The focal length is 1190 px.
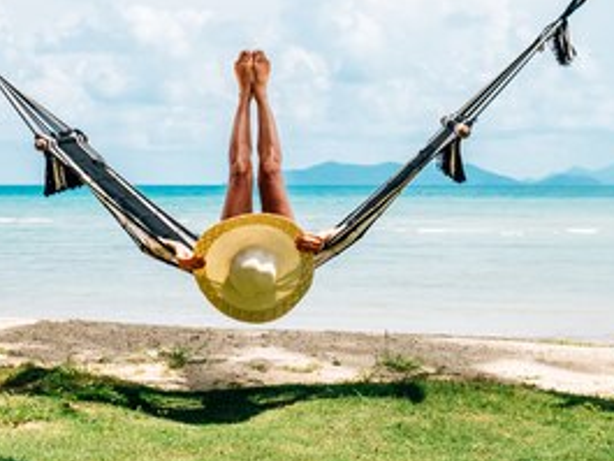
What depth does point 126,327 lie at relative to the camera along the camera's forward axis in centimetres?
673

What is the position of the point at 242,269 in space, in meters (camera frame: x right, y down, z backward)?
(-0.24, 0.14, -4.38)

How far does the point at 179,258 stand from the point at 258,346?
6.28 feet

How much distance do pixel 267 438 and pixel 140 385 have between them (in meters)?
1.11

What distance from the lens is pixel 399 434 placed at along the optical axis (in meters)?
4.27

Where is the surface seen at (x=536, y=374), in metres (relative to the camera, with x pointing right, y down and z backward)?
(1.06, 0.66, -5.69)

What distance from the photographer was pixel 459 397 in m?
4.79

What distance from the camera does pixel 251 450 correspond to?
399 centimetres

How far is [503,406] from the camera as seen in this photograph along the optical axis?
4.71m

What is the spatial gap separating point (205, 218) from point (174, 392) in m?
29.8

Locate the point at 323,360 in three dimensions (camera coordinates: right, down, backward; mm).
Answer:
(76, 634, -5909)

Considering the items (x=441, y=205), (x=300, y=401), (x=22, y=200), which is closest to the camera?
(x=300, y=401)

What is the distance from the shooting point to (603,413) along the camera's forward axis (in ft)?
15.4

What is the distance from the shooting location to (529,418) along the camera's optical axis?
15.0ft

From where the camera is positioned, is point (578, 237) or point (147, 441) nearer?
point (147, 441)

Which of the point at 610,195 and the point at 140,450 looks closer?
the point at 140,450

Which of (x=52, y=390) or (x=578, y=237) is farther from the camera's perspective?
(x=578, y=237)

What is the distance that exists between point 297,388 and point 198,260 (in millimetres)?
914

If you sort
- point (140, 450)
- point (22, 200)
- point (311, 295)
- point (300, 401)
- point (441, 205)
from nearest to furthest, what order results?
point (140, 450) < point (300, 401) < point (311, 295) < point (441, 205) < point (22, 200)

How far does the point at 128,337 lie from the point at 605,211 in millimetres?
30575

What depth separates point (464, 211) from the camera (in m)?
35.2

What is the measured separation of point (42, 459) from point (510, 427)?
174 cm

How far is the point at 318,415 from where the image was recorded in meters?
4.50
